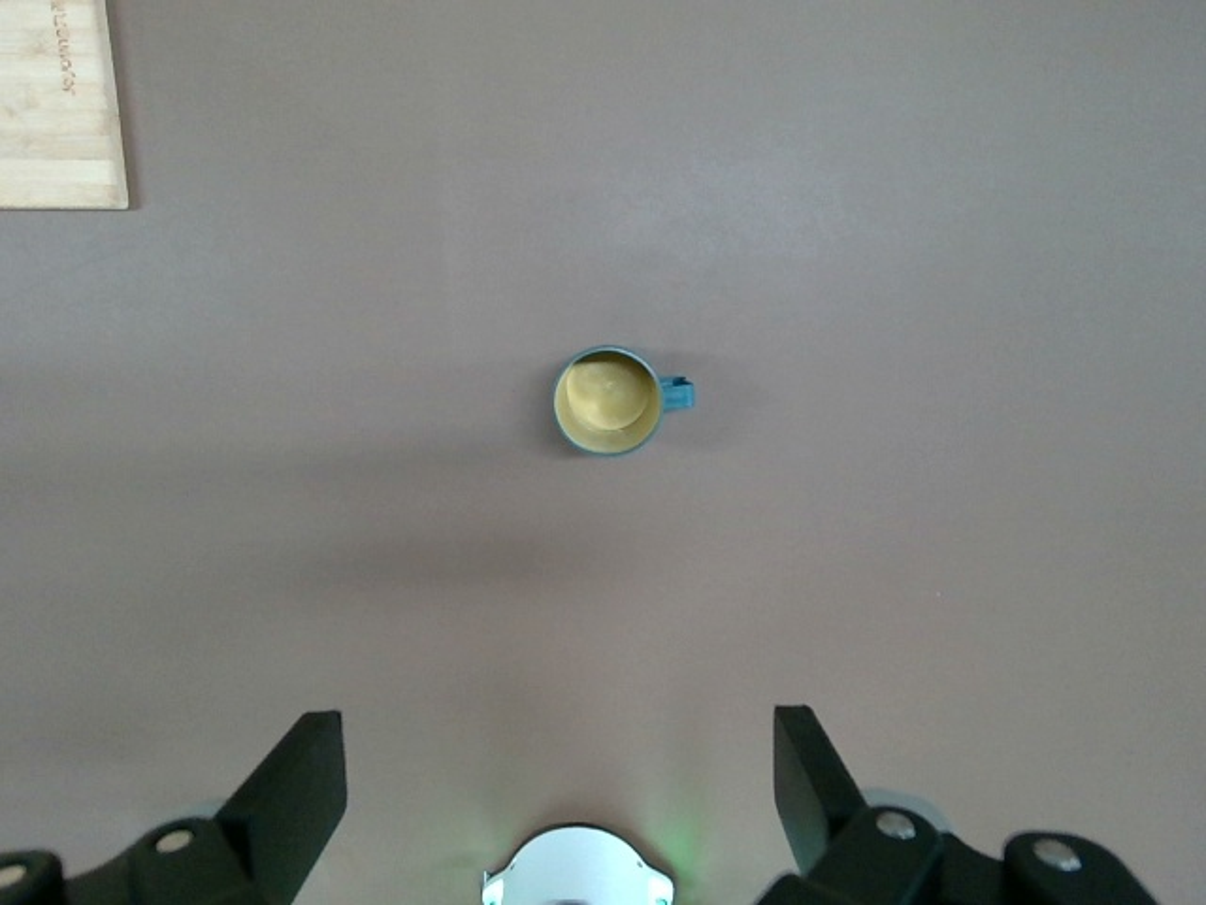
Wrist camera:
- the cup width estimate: 9.3 cm
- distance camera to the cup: 61.8 cm
